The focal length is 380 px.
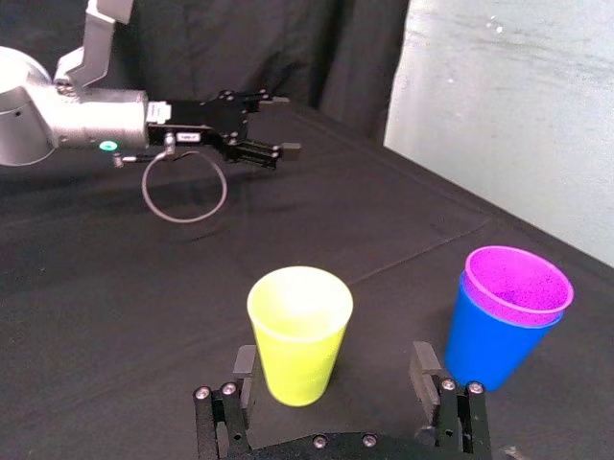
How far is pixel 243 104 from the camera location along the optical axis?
40.6 cm

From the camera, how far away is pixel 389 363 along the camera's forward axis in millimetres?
296

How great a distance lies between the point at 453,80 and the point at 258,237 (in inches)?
25.01

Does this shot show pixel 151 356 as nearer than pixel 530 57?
Yes

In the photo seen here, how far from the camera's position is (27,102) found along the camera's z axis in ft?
1.047

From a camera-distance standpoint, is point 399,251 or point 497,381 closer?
point 497,381

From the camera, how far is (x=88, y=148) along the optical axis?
35.4cm

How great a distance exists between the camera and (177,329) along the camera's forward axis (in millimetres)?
313

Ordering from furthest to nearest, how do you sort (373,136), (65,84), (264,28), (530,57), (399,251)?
1. (373,136)
2. (264,28)
3. (530,57)
4. (399,251)
5. (65,84)

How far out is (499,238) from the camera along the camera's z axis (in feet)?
1.463

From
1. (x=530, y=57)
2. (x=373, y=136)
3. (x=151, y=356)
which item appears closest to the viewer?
(x=151, y=356)

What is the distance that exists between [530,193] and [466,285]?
594mm

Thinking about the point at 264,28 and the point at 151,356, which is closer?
the point at 151,356

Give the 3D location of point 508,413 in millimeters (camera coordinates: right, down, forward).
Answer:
(140, 126, 265)

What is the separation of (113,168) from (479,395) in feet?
1.830

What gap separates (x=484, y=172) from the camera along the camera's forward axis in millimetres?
808

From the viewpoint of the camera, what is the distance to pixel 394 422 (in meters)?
0.257

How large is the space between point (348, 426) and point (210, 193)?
1.135 feet

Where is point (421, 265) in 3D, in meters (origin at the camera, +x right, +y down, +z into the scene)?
(0.117, 0.031, 0.398)

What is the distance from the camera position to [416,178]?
1.856 feet

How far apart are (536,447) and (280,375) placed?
17.7 centimetres

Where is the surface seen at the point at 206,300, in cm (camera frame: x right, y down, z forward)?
(-9.4, 5.8, 34.2)

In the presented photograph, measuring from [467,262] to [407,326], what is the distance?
0.337 ft
